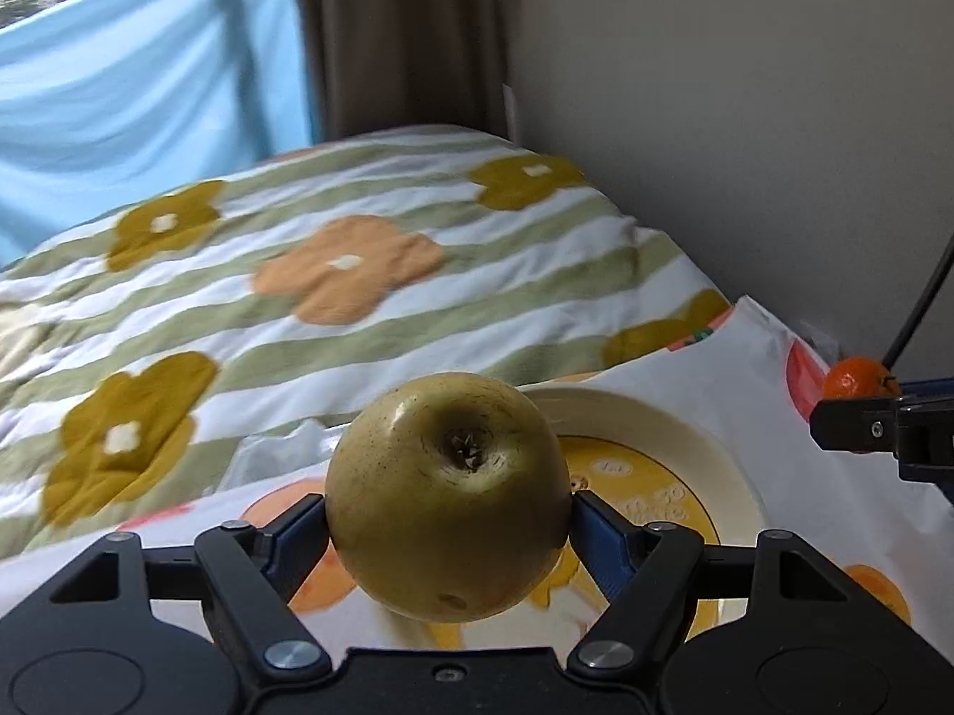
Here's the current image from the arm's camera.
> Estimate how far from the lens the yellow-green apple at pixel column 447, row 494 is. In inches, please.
Roughly 4.5 inches.
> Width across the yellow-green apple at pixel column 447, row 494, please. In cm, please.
Just about 6.0 centimetres.
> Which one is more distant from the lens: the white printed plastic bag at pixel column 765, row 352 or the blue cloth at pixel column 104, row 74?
The blue cloth is further.
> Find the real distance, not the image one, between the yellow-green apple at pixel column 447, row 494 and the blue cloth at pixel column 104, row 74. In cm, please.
Straight line: 148.7 centimetres.
